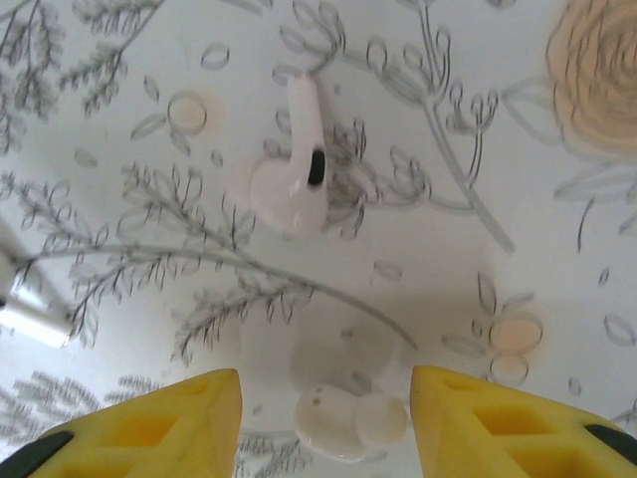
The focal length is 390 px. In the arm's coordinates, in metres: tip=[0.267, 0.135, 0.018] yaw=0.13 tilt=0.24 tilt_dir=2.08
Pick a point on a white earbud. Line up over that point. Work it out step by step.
White earbud: at (332, 423)
Where the gripper would land: (328, 368)
Error right in the image ≈ 0.002 m
Error up in the image ≈ -0.010 m
Image right, in the arm's axes = (cos(yaw), sin(yaw)) = (cos(0.13), sin(0.13)) = (0.992, 0.130)
Image up, in the arm's axes = (-sin(yaw), cos(yaw)) = (-0.130, 0.992)
Move = error right * image right + error up * image up = 0.002 * (0.992, 0.130) + (-0.010) * (-0.130, 0.992) = (0.003, -0.010) m
Goal = tip + move = (0.267, 0.135) + (0.003, -0.010) = (0.270, 0.125) m
Distance to move = sqrt(0.003^2 + (-0.010)^2) = 0.010 m
Already lined up (within 0.02 m)? 0.010 < 0.02, so yes
